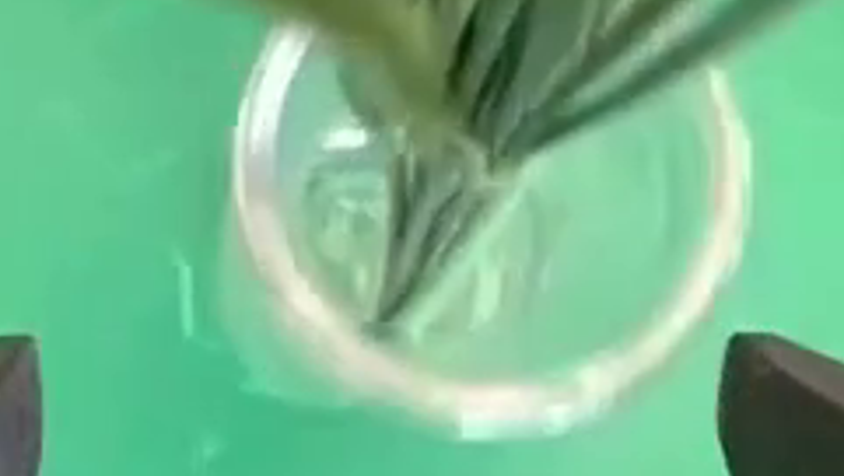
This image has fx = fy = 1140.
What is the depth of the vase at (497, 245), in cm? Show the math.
Actual size: about 11.1 cm
Endpoints: (232, 218), (733, 269)
Apparent size = sqrt((733 - 232)^2 + (269 - 218)^2) = 504 px
Depth = focal length * actual size / apparent size = 1140 * 11.1 / 504 = 25.1 cm
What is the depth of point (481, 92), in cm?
14.9
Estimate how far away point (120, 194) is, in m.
0.247
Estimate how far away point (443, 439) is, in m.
0.242
